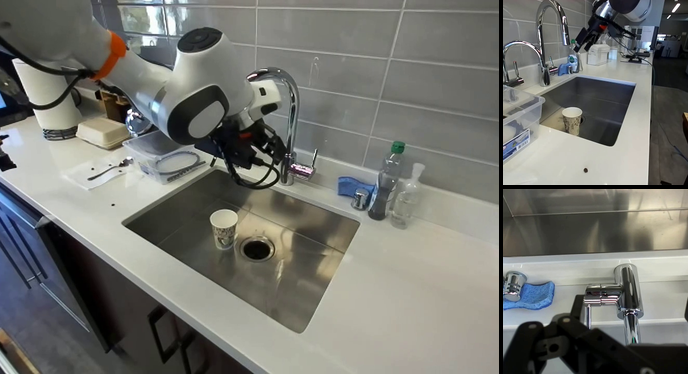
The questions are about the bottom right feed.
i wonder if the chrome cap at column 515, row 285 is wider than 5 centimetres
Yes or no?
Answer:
no
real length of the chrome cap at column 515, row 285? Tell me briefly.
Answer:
7 centimetres end to end.
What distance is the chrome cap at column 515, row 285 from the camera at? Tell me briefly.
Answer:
Somewhere near 40 centimetres.
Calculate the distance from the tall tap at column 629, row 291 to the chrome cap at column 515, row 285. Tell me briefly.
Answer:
About 24 centimetres.
